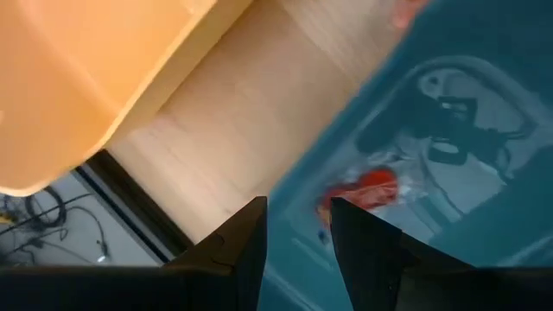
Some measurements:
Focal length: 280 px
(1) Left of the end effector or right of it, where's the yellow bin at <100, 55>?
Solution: Left for the yellow bin at <100, 55>.
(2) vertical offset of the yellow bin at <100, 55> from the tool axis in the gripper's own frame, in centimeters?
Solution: Go 6 centimeters up.
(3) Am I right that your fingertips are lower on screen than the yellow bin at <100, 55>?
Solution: Yes.
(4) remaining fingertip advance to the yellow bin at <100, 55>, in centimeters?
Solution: I'd say 9 centimeters.
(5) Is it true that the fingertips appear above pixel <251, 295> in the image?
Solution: Yes.
